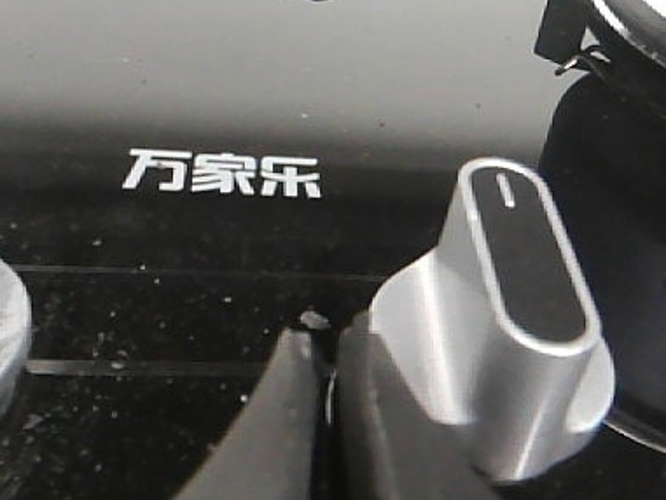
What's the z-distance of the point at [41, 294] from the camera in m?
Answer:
0.167 metres
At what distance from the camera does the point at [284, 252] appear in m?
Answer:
0.184 metres
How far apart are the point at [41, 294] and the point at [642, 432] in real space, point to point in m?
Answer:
0.114 metres
